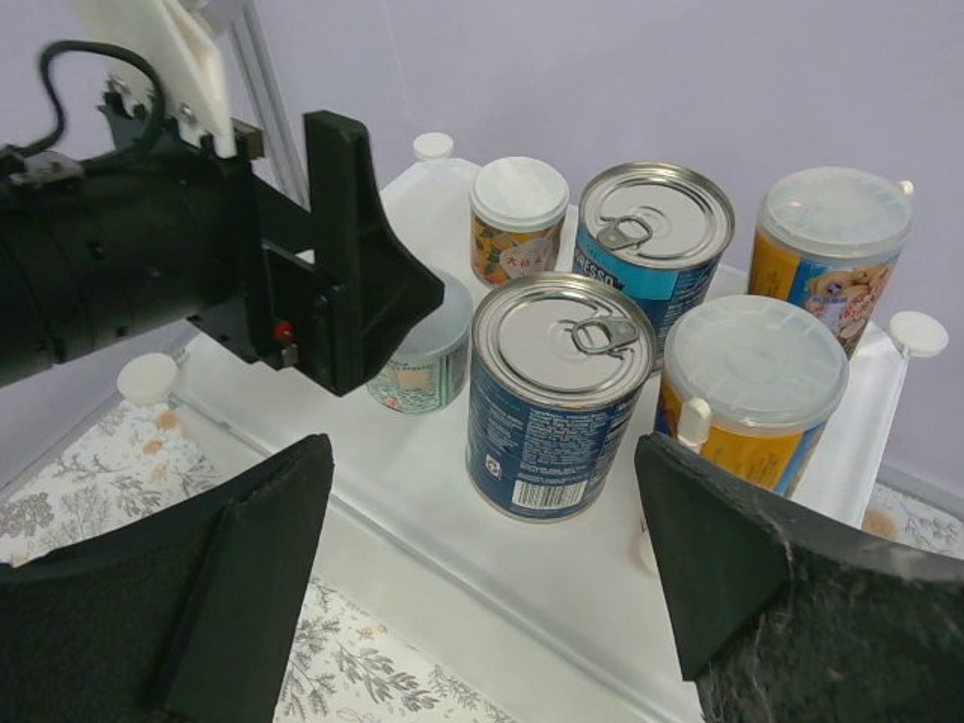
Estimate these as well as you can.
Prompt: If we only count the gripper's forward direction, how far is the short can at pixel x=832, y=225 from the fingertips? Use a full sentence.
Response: The gripper's remaining advance to be level with the short can at pixel x=832, y=225 is 144 mm.

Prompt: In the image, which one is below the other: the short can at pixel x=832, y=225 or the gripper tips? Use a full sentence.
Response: The gripper tips appear below the short can at pixel x=832, y=225 in the image.

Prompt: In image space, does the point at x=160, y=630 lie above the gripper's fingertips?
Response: No.

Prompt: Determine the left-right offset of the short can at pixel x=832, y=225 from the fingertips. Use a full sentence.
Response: Taken left-right from the claw, the short can at pixel x=832, y=225 is located 160 mm to the right.

